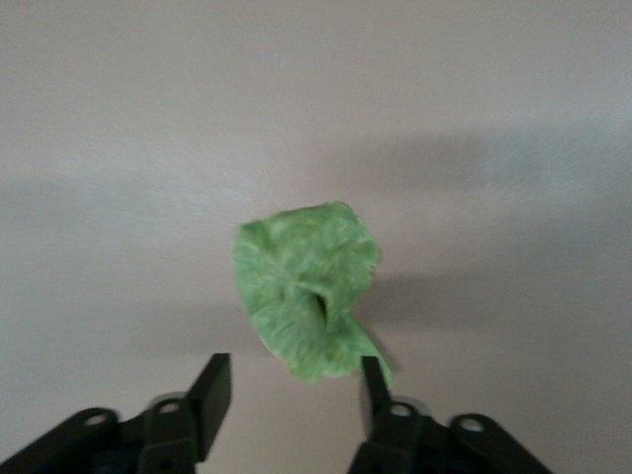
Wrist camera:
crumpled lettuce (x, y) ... 306,287
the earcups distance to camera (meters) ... Not in the image
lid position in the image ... Not in this picture
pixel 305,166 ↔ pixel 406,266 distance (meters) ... 0.09
